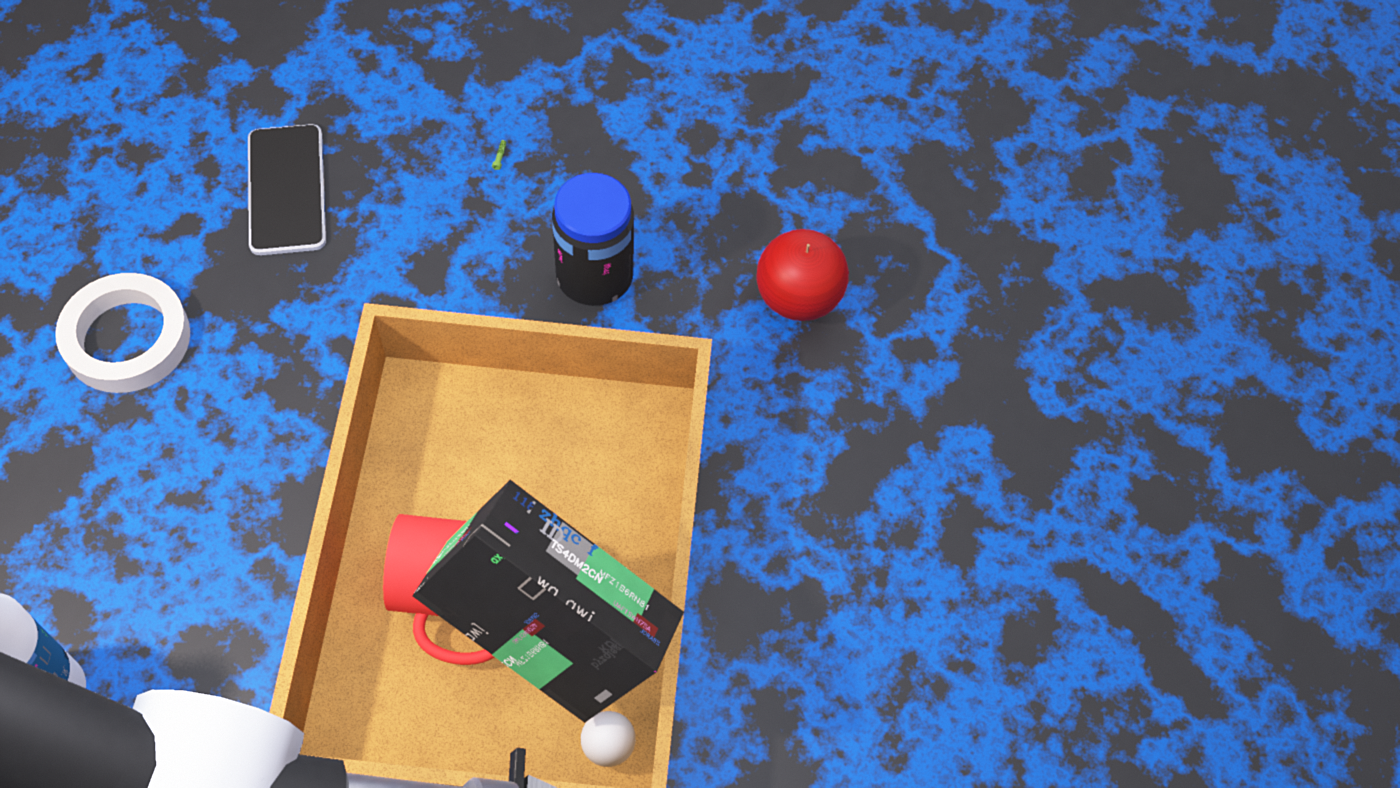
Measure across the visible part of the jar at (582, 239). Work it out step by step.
True size: about 6.9 cm
Endpoints: (553, 239), (633, 239)
Size in the image = 633 - 553 = 80 px
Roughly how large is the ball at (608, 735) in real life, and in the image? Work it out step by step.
True size: about 4.1 cm
Endpoints: (608, 711), (608, 766)
Size in the image = 766 - 711 = 55 px
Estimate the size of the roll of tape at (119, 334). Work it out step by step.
True size: about 10.8 cm
Endpoints: (66, 361), (180, 304)
Size in the image = sqrt((180 - 66)^2 + (361 - 304)^2) = 127 px
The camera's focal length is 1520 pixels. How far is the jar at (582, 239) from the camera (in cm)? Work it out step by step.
Depth = focal length * true size / size in the image = 1520 * 6.9 / 80 = 131.1 cm
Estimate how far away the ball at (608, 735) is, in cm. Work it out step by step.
Depth = focal length * true size / size in the image = 1520 * 4.1 / 55 = 113.3 cm
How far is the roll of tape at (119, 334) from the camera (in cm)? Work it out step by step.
Depth = focal length * true size / size in the image = 1520 * 10.8 / 127 = 129.3 cm
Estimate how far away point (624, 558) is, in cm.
128.4
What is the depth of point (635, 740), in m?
1.19
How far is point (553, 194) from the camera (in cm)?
146.1
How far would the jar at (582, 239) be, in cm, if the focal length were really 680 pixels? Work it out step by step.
Depth = focal length * true size / size in the image = 680 * 6.9 / 80 = 58.6 cm
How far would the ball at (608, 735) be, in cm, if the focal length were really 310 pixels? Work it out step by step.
Depth = focal length * true size / size in the image = 310 * 4.1 / 55 = 23.1 cm
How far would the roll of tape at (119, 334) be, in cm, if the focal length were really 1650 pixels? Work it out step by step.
Depth = focal length * true size / size in the image = 1650 * 10.8 / 127 = 140.3 cm
